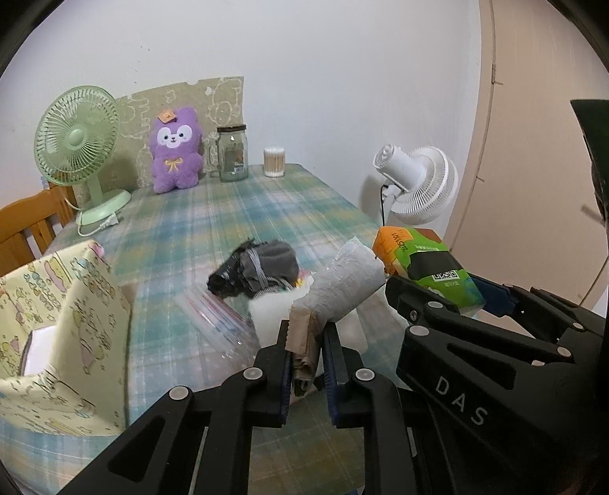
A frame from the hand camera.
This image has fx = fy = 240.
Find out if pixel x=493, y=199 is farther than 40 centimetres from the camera Yes
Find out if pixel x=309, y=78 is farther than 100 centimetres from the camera No
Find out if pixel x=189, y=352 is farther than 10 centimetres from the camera Yes
